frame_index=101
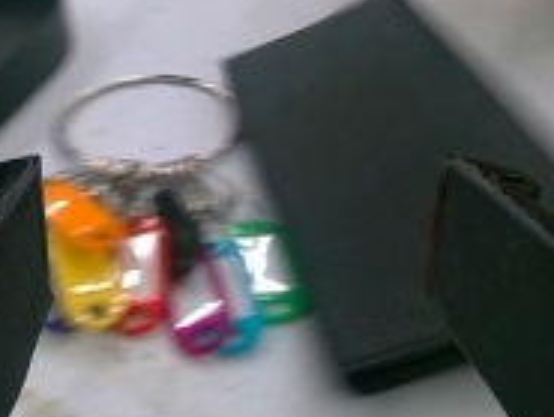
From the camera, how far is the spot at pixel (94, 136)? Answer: 30.0 centimeters
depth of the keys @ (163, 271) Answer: 22.5 centimeters
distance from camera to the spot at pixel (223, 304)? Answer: 22.0 centimeters
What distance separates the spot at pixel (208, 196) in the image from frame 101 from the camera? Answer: 26.3 centimeters
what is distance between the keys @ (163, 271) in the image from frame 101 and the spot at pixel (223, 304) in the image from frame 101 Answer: 2.4 centimeters
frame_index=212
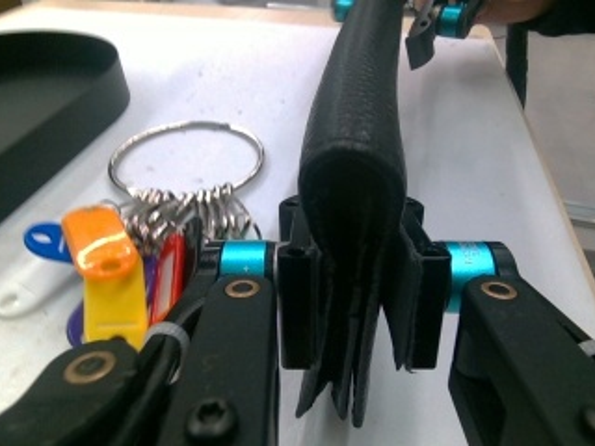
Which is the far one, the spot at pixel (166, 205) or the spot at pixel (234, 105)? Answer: the spot at pixel (234, 105)
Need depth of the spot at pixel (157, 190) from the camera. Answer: 21.0 centimeters
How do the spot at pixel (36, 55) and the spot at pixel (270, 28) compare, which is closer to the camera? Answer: the spot at pixel (36, 55)
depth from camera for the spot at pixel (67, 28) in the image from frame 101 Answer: 35.0 centimeters
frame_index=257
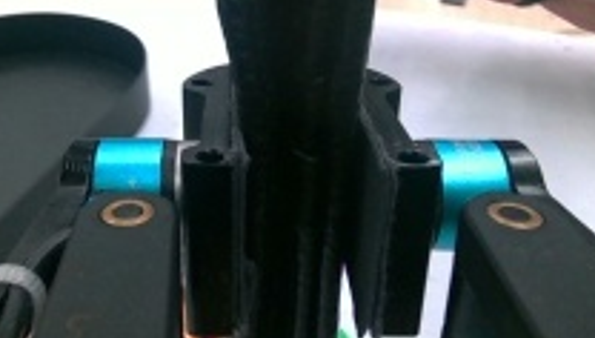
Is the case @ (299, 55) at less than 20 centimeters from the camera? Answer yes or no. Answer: yes
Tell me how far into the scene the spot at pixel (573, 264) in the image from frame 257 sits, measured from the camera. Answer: 6.9 centimeters
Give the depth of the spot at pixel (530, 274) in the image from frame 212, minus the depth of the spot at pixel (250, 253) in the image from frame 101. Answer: -6.9 centimeters
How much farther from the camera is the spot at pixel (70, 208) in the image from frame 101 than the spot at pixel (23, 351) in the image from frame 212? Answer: 7.6 centimeters
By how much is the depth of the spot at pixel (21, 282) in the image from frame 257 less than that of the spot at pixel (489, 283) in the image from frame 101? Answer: 3.0 centimeters
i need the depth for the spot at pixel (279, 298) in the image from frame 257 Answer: 9.5 centimeters
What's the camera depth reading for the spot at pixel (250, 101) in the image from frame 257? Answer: 8.4 centimeters
